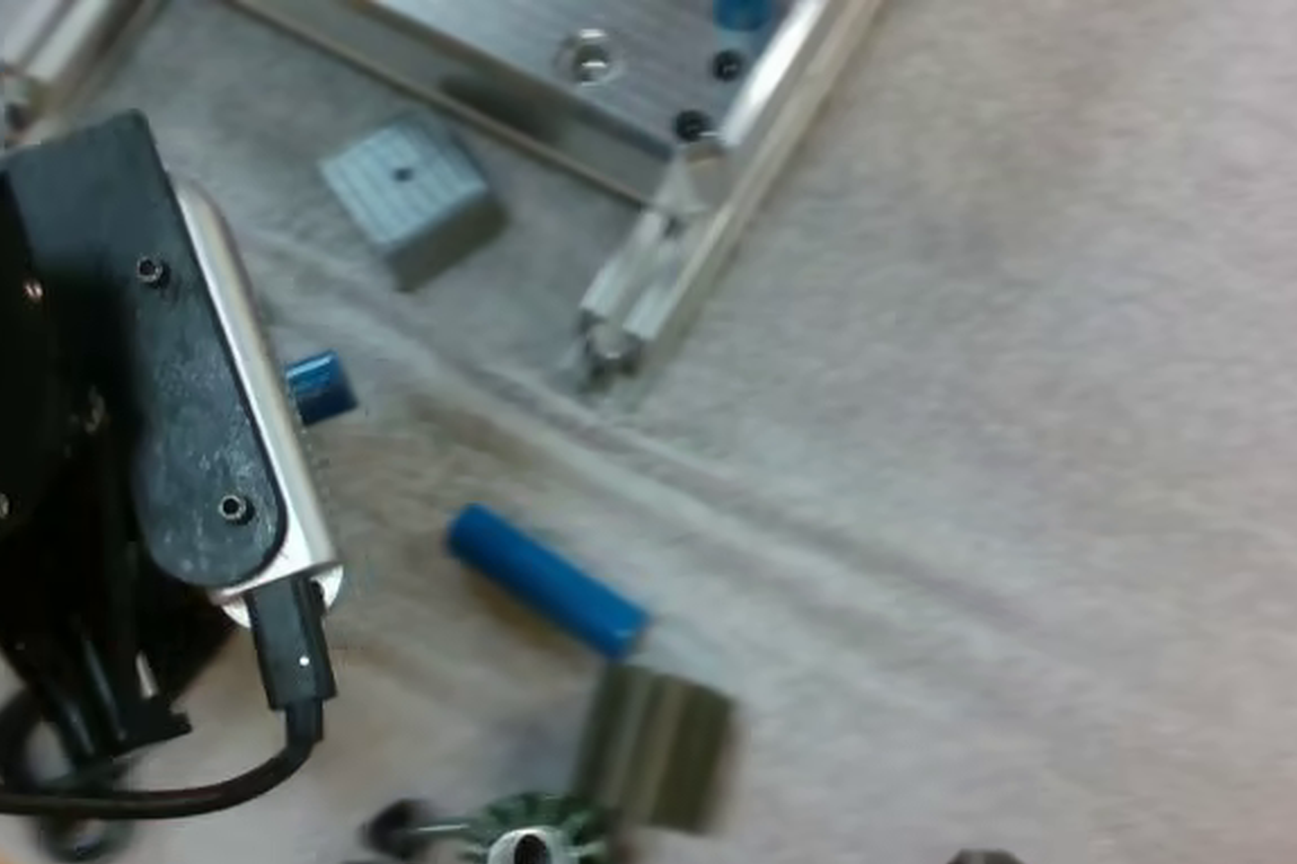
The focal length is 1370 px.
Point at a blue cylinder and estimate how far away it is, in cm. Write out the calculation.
Position in the image: (549, 585)
Edge pixels: (453, 522), (637, 641)
Size in pixels = √((637 − 453)² + (641 − 522)²) = 219 px
Physical size ≈ 6.8 cm
Distance from the camera = focal length × physical size / size in pixels = 1370 × 6.8 / 219 = 42.5 cm
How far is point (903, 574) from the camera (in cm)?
41.4
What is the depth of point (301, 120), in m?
0.478
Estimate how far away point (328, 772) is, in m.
0.419
